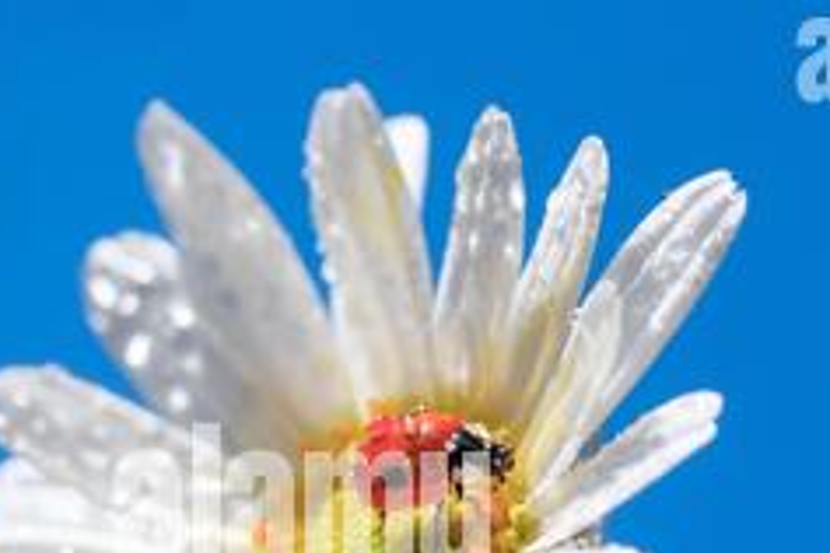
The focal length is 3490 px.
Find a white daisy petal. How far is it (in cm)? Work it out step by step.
Location: (243, 278)
Opposite edges: (152, 106), (327, 425)
Size in pixels = sqrt((327 - 152)^2 + (425 - 106)^2) = 364 px
Actual size: about 1.6 cm
Depth = focal length * actual size / size in pixels = 3490 * 1.6 / 364 = 15.3 cm
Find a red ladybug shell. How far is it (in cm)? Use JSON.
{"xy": [404, 456], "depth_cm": 15.0}
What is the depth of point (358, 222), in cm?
14.7
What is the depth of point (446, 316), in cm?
14.7
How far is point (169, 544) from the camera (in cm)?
15.3
